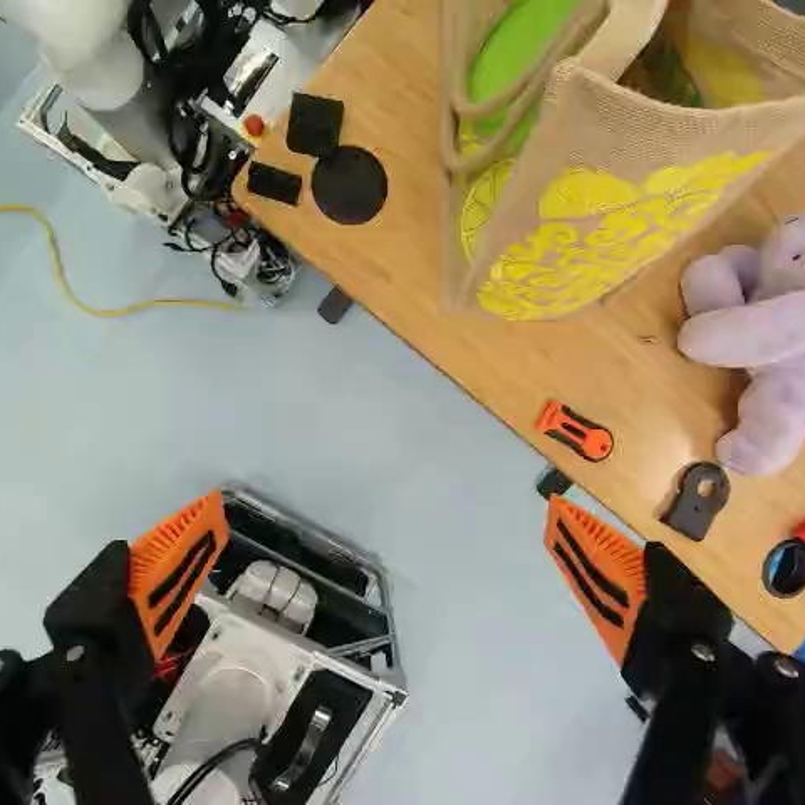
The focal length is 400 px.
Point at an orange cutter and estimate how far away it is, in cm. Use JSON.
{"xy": [574, 433], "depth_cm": 54.2}
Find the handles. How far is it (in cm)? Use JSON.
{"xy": [587, 59], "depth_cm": 20.4}
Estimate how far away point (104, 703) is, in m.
0.093
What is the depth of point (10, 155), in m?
1.085
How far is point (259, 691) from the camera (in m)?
0.665
